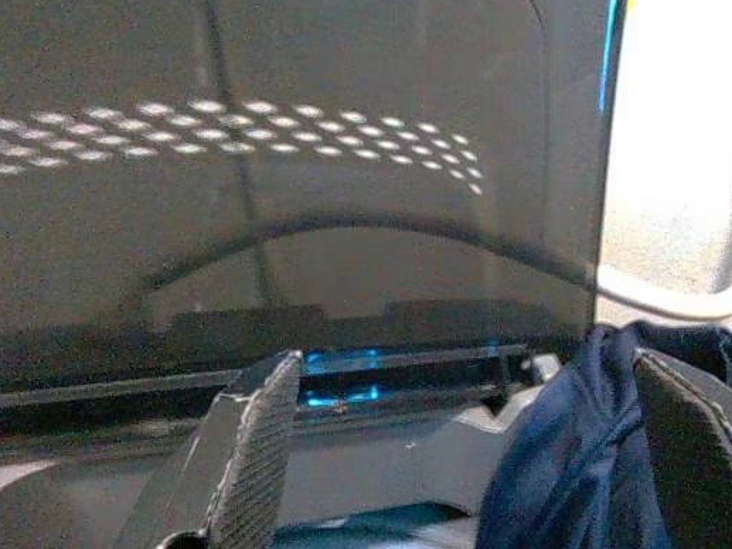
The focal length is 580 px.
If I'm looking through this camera, how far away is the white hose at column 731, row 292 (centimeters)?

I'd estimate 41 cm.

Which is nearer to the camera, would you say: the surface at column 194, row 442 or the surface at column 332, row 399?

The surface at column 194, row 442, I think.

how much further is the surface at column 429, row 381 than the surface at column 613, row 447 from the cam
(in centimeters)

About 7 cm further away.

